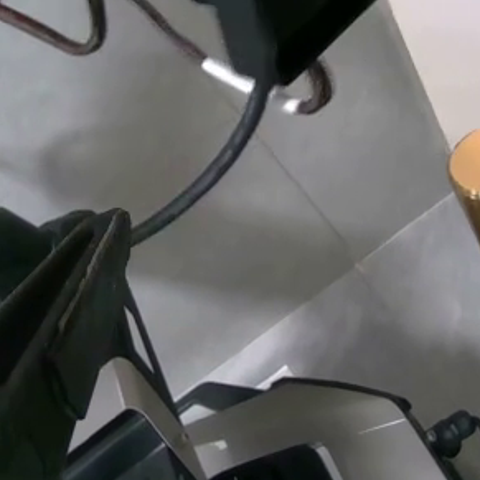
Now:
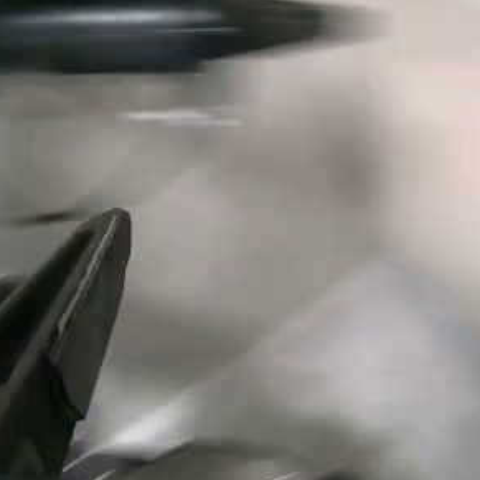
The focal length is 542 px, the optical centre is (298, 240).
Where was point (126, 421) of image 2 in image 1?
[238, 342]
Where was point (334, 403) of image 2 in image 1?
[460, 322]
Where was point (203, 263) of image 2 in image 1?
[299, 172]
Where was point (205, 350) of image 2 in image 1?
[313, 266]
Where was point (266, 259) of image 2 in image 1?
[372, 162]
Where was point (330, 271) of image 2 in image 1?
[451, 169]
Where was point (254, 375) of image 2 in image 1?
[369, 290]
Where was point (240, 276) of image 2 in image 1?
[343, 184]
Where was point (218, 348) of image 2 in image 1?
[328, 263]
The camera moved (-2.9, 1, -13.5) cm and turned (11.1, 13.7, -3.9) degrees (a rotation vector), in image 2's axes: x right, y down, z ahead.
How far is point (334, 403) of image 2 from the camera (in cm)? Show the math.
In image 1: (460, 322)
Lens distortion: small
Corrected for the turn = (460, 322) rotated by (-11.1, -13.7, 3.9) degrees = (321, 435)
Disparity in y = 435 − 403 = 32 px
Pixels from centre = 435 − 240 = 195 px
Depth = (focal length × move down − pixels from centre × move ahead) / disparity = (542 × 1 − 195 × (-13.5)) / 32 = (542 − (-2632.5)) / 32 = 3174.5 / 32 = 99.2 cm
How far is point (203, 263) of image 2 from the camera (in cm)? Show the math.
In image 1: (299, 172)
Lens distortion: small
Corrected for the turn = (299, 172) rotated by (-11.1, -13.7, 3.9) degrees = (168, 273)
Disparity in x = 168 − 203 = -35 px
Pixels from centre = 168 − 298 = -130 px
Depth = (focal length × move right − pixels from centre × move ahead) / disparity = (542 × (-2.9) − (-130) × (-13.5)) / (-35) = (-1571.8 − 1755) / (-35) = -3326.8 / (-35) = 95.1 cm
